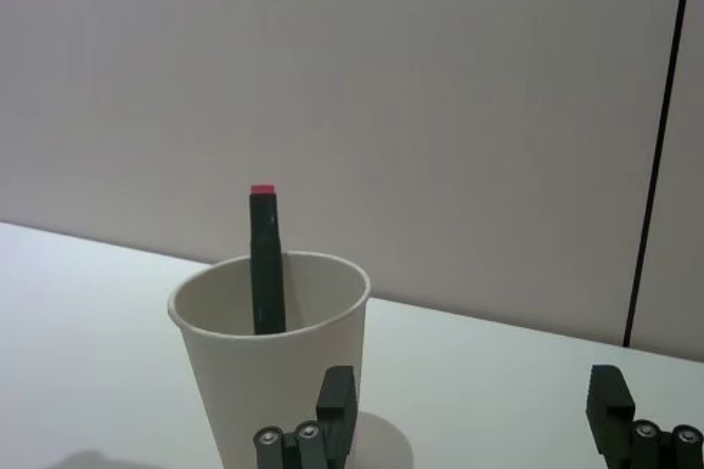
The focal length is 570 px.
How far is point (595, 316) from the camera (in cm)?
43.5
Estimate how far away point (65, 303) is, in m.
0.481
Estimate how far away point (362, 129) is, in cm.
44.6
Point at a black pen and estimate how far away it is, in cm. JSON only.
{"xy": [267, 284], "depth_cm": 27.6}
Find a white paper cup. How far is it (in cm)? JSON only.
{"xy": [257, 382], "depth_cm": 22.4}
